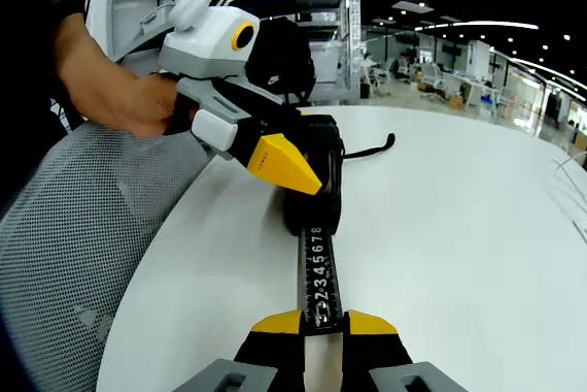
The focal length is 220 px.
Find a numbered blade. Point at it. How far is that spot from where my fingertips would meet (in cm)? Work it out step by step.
Where the fingertips would meet: at (331, 302), depth ~ 12.5 cm
Numbered blade: at (320, 296), depth ~ 12.1 cm
Forward = object depth - fingertip depth = 12.1 - 12.5 = -0.4 cm
Right of the fingertips ~ -0.7 cm
Down from the fingertips ~ -0.6 cm
Distance = sqrt(forward**2 + right**2 + down**2) = sqrt((-0.4)**2 + (-0.7)**2 + (-0.6)**2) = 1.0 cm
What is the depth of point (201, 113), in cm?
11.9
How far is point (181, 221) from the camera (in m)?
0.195
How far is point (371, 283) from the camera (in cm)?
14.5
